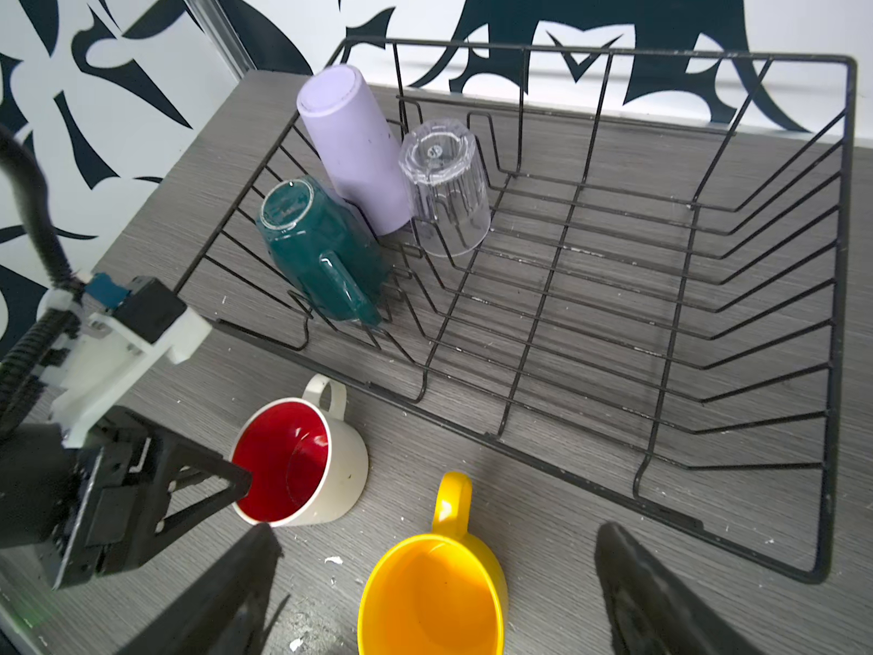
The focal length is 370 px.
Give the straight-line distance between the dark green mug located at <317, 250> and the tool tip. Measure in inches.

Approximately 9.5 in.

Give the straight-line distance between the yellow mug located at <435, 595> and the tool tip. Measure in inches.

Approximately 9.0 in.

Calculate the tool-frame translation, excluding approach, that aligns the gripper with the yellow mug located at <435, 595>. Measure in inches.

Right 0.1 in; down 8.0 in.

